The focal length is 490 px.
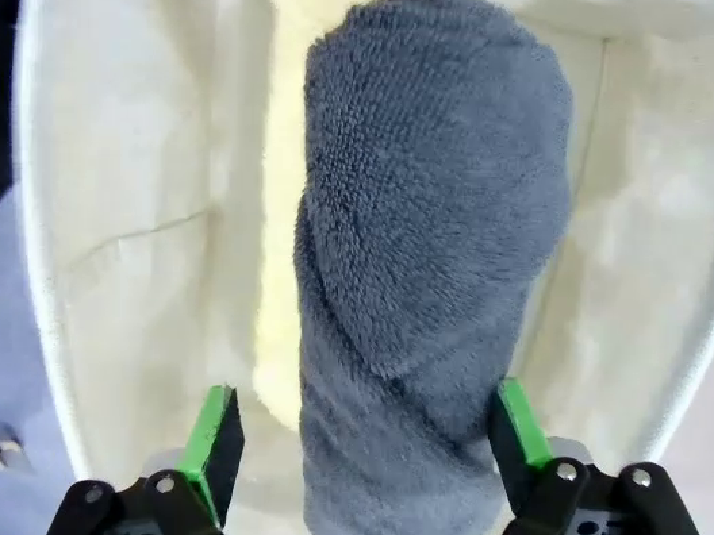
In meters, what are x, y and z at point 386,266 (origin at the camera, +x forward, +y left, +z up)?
(0.110, -0.007, 0.000)

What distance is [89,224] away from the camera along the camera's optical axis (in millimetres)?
155

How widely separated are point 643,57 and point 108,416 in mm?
286

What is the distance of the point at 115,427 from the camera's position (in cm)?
18.8

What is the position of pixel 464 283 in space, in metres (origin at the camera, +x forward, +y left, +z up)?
(0.110, -0.025, -0.004)

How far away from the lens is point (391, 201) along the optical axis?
107mm

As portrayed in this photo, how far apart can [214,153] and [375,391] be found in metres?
0.17

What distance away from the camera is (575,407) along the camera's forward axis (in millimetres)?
218

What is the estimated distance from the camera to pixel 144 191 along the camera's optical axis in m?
0.19

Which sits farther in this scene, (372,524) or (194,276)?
(194,276)

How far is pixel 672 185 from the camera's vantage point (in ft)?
0.53

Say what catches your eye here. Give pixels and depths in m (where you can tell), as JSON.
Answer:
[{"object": "dark grey terry roll", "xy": [427, 269], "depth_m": 0.109}, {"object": "pale yellow terry roll", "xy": [280, 174]}]

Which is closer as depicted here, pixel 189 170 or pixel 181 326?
pixel 189 170

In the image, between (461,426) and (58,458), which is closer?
(461,426)

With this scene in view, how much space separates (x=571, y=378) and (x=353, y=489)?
147mm

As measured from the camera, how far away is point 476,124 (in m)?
0.10

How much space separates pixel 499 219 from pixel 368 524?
98mm

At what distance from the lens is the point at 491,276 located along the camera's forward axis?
111 mm
